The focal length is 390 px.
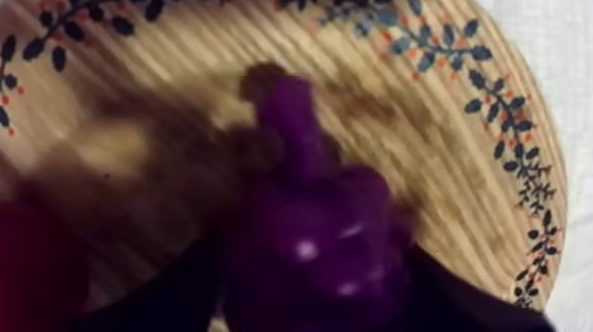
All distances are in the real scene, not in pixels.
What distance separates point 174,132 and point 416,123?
8.5 cm

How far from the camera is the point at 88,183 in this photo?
122 millimetres

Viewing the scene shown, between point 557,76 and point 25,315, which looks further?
point 557,76

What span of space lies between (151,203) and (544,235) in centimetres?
17.9

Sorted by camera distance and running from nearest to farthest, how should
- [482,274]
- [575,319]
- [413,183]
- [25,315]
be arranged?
[25,315]
[413,183]
[482,274]
[575,319]

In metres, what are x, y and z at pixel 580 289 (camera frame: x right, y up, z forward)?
(0.199, -0.085, 0.206)

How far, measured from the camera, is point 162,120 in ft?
0.395

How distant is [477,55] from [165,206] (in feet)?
0.411

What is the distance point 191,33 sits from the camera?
0.111 metres

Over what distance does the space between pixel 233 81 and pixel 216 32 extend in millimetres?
17

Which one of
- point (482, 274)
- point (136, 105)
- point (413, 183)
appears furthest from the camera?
point (482, 274)

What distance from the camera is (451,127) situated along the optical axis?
0.137 meters

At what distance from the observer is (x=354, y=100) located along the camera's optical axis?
13.0cm

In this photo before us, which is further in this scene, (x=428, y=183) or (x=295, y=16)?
(x=428, y=183)

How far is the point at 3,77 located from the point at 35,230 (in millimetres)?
53

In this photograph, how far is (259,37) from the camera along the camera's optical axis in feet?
0.380

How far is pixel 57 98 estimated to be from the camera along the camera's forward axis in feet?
0.353

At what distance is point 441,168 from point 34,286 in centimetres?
14.7

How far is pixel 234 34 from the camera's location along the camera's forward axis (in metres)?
0.114

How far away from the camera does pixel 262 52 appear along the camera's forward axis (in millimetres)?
118

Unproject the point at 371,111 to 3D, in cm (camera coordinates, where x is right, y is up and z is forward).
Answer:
(2.6, 1.9, 13.3)

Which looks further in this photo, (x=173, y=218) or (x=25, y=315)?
(x=173, y=218)

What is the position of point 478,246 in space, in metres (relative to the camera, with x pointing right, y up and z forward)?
(0.083, -0.037, 0.160)
